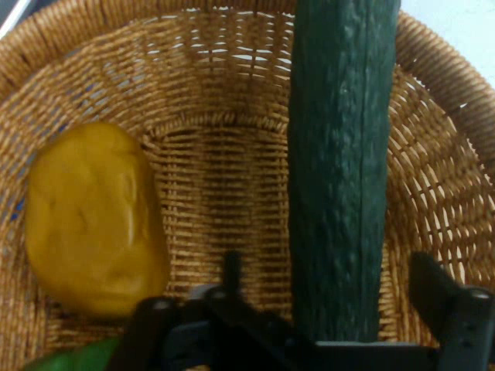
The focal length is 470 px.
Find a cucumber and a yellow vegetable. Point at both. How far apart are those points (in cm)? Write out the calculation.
Cucumber: at (340, 154), depth ≈ 17.1 cm
Yellow vegetable: at (93, 216), depth ≈ 20.1 cm
Gap in the image plane ≈ 10.3 cm
Depth gap = 20.1 − 17.1 = 3.0 cm
Total distance = √(gap in the image plane² + depth gap²) = √(10.3² + 3.0²) = 10.7 cm
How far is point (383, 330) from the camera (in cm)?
23.3
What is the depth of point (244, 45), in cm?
24.3
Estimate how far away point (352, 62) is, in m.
0.167
